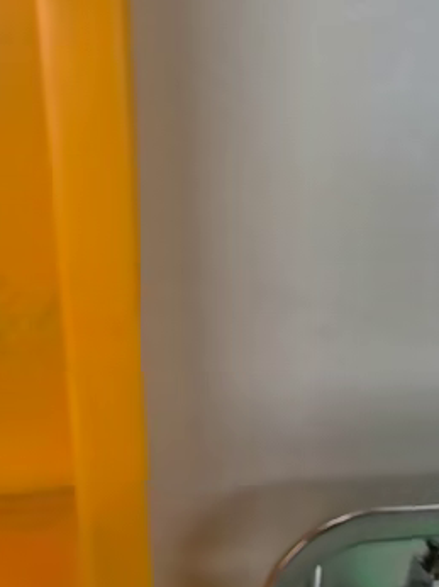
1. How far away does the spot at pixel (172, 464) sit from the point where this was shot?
Estimated at 0.224 m.
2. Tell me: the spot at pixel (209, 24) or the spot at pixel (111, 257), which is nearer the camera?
That would be the spot at pixel (111, 257).
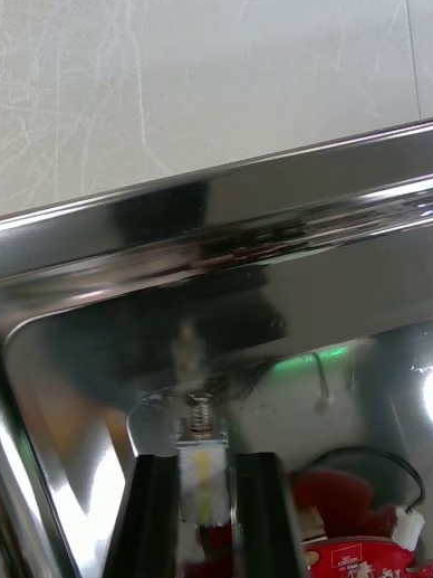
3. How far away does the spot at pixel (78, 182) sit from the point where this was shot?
Estimated at 0.112 m.
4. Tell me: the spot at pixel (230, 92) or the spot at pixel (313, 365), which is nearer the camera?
That would be the spot at pixel (230, 92).
